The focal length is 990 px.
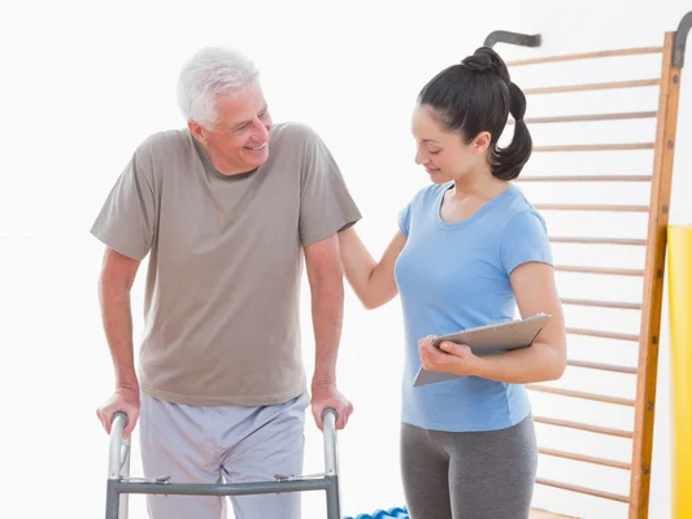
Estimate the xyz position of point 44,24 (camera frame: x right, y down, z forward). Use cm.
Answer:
(-114, -90, 375)

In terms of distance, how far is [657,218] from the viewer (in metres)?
3.36

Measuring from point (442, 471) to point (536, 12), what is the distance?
256cm

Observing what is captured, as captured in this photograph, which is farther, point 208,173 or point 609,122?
point 609,122

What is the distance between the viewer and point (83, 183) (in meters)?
3.95

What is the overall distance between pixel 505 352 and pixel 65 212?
252 cm

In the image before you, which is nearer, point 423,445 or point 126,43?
point 423,445

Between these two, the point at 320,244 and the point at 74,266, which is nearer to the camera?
the point at 320,244

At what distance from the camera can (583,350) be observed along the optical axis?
3.97 m

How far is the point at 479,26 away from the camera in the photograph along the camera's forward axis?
4365 mm

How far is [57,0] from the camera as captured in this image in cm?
376

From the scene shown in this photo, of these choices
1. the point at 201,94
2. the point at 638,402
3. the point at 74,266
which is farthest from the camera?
the point at 74,266

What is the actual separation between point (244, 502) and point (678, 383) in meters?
1.65

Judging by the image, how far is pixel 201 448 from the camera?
84.3 inches

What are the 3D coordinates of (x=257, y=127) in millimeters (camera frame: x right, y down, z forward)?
(-180, -269, 2021)

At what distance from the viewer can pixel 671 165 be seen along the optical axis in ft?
11.0

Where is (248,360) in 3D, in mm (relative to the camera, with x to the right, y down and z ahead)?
(-209, 216, 2126)

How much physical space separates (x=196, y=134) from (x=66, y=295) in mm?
2332

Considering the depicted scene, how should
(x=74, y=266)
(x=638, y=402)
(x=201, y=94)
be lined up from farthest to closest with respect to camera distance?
1. (x=74, y=266)
2. (x=638, y=402)
3. (x=201, y=94)

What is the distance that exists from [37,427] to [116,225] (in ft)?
7.02

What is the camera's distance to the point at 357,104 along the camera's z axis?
4540 mm

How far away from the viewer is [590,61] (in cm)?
389

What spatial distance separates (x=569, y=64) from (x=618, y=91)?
28 cm
